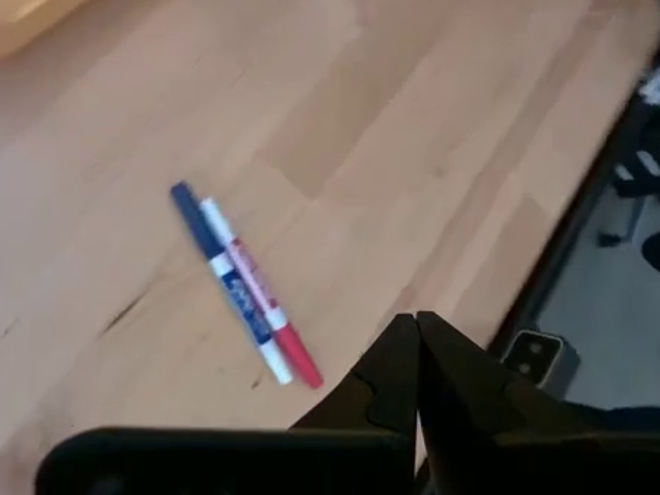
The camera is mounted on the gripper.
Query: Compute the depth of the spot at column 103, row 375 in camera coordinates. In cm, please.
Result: That's 25.7 cm.
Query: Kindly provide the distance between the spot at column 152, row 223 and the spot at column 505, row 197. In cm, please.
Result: Just about 27.4 cm.
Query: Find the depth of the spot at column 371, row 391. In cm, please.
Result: It's 6.6 cm away.
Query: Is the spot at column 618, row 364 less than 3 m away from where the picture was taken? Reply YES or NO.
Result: YES.
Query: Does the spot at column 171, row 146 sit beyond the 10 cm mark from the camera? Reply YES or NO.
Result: YES.
